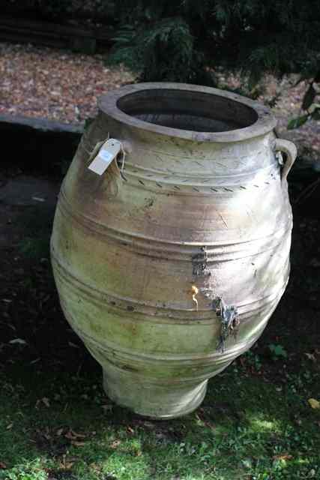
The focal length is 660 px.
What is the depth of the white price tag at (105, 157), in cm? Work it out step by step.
Opposite edges: (117, 140), (92, 172)
Physical size: about 14.6 cm
Size in pixels = sqrt((117 - 92)^2 + (172 - 140)^2) = 41 px
Depth = focal length * physical size / size in pixels = 660 * 14.6 / 41 = 235.0 cm
